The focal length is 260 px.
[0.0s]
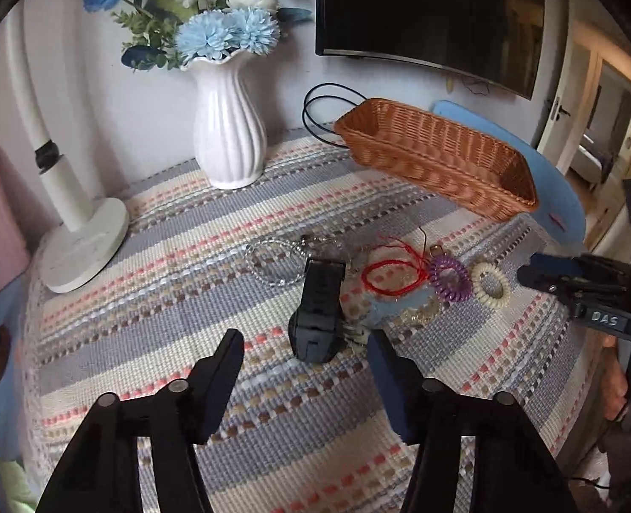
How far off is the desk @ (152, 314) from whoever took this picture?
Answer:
7.9 inches
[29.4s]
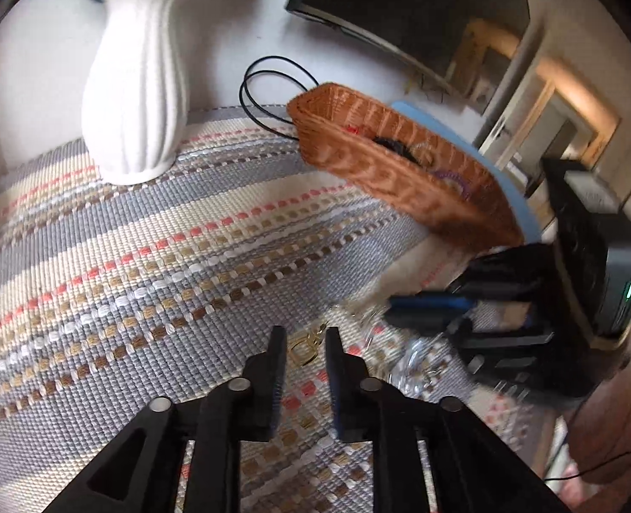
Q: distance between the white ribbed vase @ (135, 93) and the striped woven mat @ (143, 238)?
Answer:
4.0 inches
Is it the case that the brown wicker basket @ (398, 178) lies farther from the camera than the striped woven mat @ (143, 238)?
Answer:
yep
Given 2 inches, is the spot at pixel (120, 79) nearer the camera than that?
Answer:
nope
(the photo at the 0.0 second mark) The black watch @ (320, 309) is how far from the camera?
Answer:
5.9 inches
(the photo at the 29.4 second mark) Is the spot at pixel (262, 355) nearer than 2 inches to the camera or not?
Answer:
nope
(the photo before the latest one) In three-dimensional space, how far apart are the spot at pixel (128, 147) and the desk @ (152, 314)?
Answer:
11.1 inches
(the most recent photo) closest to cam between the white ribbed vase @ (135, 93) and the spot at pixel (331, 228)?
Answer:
the white ribbed vase @ (135, 93)
